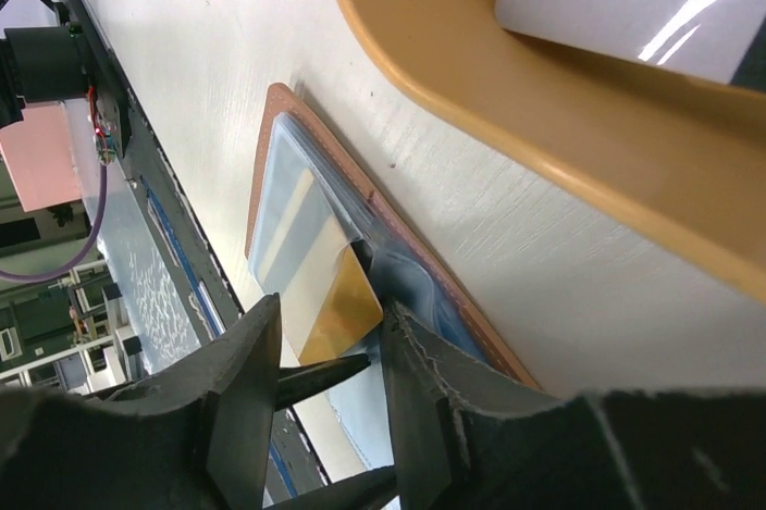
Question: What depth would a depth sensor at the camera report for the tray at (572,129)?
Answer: 2.1 inches

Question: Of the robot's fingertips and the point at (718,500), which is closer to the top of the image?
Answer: the robot's fingertips

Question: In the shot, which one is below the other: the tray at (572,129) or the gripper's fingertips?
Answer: the gripper's fingertips

